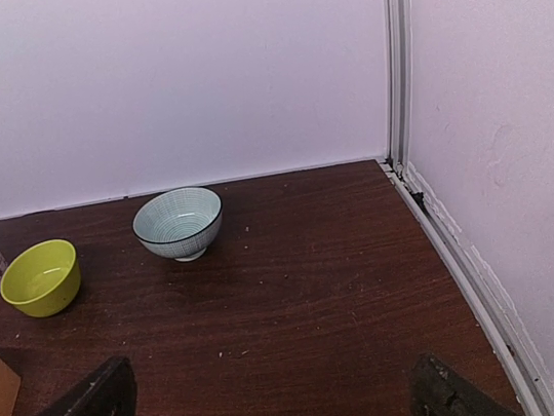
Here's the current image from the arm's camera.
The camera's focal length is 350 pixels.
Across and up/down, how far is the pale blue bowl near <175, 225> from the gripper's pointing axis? 11.8 centimetres left, 13.0 centimetres down
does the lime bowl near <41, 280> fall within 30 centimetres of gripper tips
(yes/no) no
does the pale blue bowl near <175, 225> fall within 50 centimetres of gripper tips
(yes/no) yes
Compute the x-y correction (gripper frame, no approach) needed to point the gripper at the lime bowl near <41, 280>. 30.2 centimetres left, 17.9 centimetres down
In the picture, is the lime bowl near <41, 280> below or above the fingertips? above
